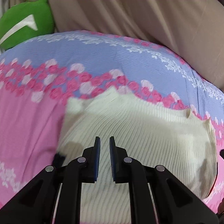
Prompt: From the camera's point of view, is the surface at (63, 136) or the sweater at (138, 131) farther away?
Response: The sweater at (138, 131).

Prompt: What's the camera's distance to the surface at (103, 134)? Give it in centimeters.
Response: Estimated at 16.3cm.

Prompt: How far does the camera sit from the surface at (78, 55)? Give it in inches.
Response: 10.5in from the camera.

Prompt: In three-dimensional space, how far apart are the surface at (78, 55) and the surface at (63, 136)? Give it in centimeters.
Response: ~23.9cm

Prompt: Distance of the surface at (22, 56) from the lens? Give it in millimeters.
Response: Roughly 239mm.

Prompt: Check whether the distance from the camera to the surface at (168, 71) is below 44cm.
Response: yes

